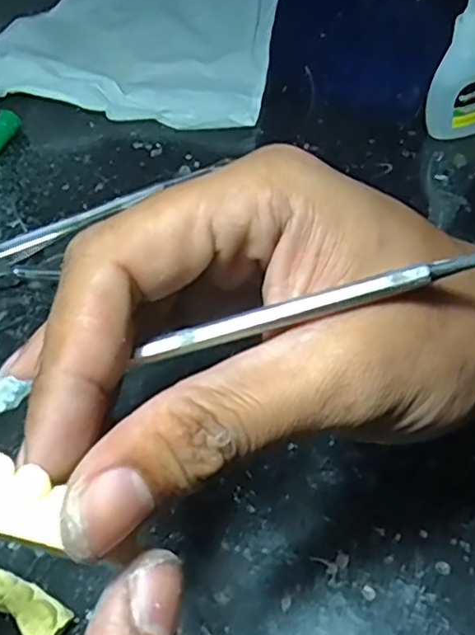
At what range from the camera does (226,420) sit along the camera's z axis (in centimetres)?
12.9

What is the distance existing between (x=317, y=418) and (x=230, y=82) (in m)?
0.302

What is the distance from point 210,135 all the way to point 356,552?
0.795 feet

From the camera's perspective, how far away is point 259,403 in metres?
0.131

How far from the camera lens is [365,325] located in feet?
0.454

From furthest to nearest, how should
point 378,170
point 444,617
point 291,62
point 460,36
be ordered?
point 291,62, point 378,170, point 460,36, point 444,617

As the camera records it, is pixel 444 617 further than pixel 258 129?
No

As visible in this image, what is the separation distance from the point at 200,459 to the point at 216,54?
1.124 feet

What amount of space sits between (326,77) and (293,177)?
0.915ft

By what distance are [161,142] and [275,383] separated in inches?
10.50

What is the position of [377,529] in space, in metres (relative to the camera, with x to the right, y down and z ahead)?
(0.047, 0.071, 0.222)

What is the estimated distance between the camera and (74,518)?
115mm

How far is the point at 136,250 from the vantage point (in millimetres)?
132

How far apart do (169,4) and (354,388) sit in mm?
405

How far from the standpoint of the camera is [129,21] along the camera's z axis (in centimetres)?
44.5

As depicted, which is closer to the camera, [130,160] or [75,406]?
[75,406]

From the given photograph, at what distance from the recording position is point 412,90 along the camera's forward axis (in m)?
0.373

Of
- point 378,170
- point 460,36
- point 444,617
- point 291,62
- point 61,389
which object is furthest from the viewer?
point 291,62

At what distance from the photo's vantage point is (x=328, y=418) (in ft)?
0.447

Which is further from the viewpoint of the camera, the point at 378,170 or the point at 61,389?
the point at 378,170

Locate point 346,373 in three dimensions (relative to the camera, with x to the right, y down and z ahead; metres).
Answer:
(0.023, 0.011, 0.135)

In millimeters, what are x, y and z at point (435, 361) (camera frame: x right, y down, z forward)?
(45, 10, 146)

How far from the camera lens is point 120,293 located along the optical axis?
0.130m
